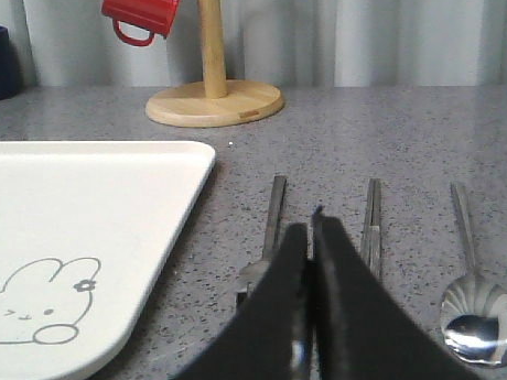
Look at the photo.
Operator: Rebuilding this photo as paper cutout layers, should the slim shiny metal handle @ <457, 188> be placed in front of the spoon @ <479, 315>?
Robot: No.
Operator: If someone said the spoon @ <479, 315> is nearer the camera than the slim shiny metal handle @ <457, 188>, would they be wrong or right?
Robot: Right.
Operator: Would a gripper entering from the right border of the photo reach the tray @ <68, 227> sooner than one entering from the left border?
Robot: No.
